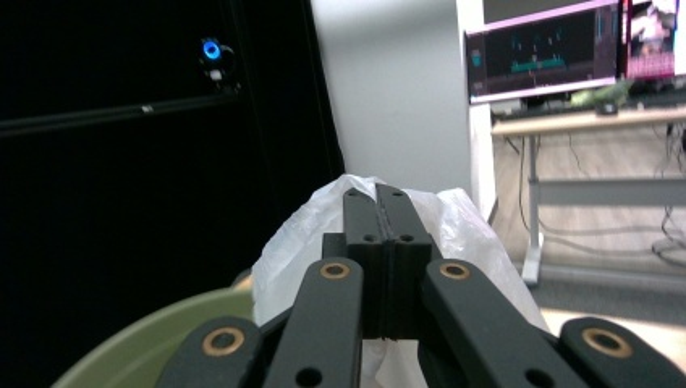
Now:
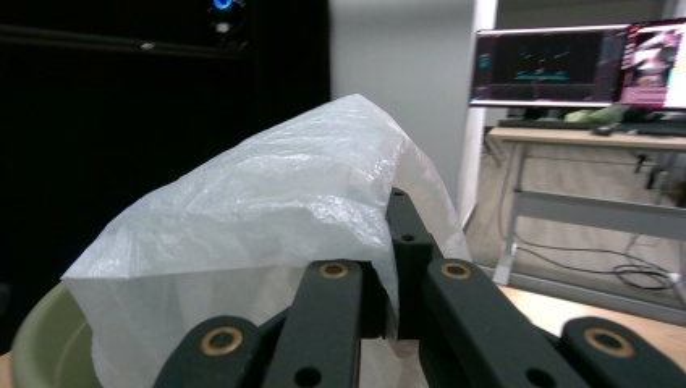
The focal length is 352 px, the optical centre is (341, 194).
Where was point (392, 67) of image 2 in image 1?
[386, 79]
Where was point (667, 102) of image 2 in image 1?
[675, 70]
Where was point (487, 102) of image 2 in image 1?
[487, 98]
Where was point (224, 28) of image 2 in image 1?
[217, 75]
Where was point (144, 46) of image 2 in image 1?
[143, 109]
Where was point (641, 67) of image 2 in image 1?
[641, 38]
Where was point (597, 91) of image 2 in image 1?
[599, 69]
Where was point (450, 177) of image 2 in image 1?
[462, 178]
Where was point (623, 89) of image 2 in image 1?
[627, 64]
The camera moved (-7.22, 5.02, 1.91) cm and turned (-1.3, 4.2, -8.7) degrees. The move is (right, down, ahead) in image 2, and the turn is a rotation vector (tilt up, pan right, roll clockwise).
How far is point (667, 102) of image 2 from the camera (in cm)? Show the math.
Same point in image 1: (675, 70)
Lens distortion: small
With the camera's turn undone = (675, 70) rotated by (1.3, -4.2, 8.7) degrees = (645, 117)
Shift in x = 645 - 667 = -22 px
Pixels from centre = 645 - 341 = 304 px
Depth = (focal length · move right - pixels from centre · move ahead) / shift = (352 · (-7.22) - 304 · 1.91) / (-22) = (-2541.44 - 580.64) / (-22) = -3122.08 / (-22) = 141.9 cm
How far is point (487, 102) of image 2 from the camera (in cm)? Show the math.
Same point in image 1: (487, 98)
Lens distortion: small
With the camera's turn undone = (487, 98) rotated by (1.3, -4.2, 8.7) degrees = (471, 113)
Shift in x = 471 - 487 = -16 px
Pixels from centre = 471 - 341 = 130 px
Depth = (focal length · move right - pixels from centre · move ahead) / shift = (352 · (-7.22) - 130 · 1.91) / (-16) = (-2541.44 - 248.3) / (-16) = -2789.74 / (-16) = 174.4 cm
